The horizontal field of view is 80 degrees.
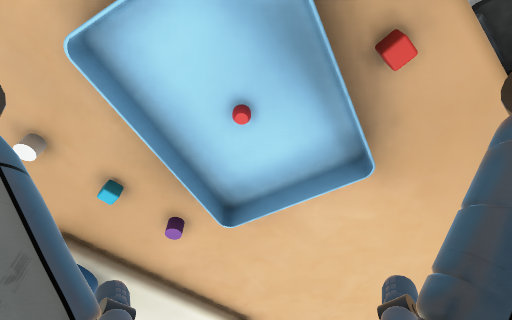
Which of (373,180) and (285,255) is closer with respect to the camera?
(373,180)

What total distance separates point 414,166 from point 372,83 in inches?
3.20

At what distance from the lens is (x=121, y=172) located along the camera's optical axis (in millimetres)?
230

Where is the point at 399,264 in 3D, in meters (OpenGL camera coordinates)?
(0.144, -0.105, -0.305)

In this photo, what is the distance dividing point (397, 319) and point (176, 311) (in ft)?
0.83

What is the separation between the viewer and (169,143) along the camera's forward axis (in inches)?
8.15

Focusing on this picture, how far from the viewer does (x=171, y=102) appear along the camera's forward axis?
194 mm

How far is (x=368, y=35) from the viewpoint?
0.17 metres

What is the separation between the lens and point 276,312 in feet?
1.18

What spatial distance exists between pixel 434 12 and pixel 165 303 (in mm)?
330

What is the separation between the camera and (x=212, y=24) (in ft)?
0.55

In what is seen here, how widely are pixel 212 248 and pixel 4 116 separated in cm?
18.9

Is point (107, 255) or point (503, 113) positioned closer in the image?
point (503, 113)

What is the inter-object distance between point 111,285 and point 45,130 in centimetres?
11.8

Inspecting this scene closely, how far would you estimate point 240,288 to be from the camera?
32.8 cm

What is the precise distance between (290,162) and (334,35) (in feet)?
0.30

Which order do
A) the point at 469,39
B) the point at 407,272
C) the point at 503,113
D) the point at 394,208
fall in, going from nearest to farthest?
the point at 469,39, the point at 503,113, the point at 394,208, the point at 407,272

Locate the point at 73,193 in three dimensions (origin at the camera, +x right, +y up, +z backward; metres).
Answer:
(-0.146, -0.027, -0.243)

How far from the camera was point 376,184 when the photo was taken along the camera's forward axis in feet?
0.79

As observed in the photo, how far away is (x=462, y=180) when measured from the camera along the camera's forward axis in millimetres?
238

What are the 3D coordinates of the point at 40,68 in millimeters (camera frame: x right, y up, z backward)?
(-129, 55, -182)

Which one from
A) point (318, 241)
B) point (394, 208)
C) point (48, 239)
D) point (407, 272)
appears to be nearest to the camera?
point (48, 239)

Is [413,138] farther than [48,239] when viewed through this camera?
Yes
